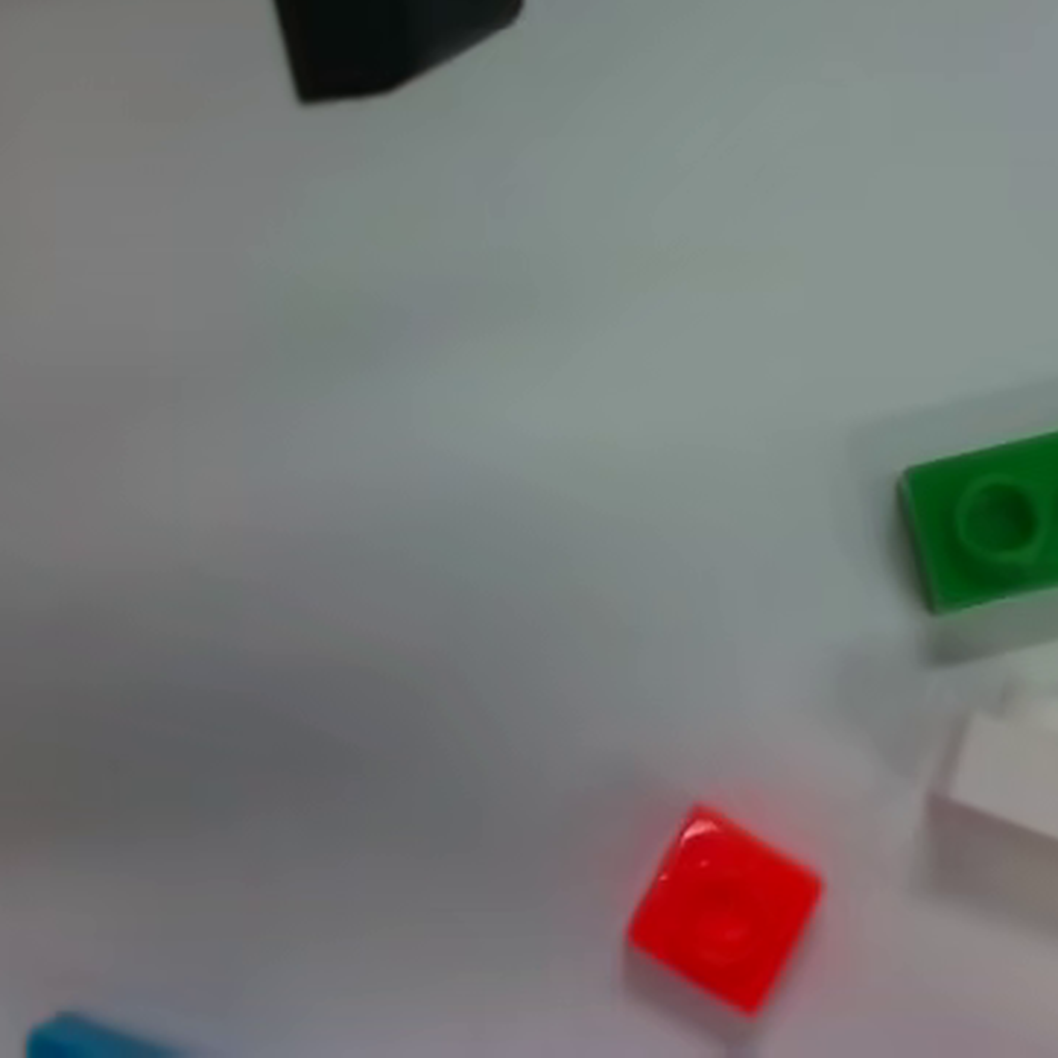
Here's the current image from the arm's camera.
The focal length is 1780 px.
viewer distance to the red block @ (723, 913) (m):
0.183
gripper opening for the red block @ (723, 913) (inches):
0.6
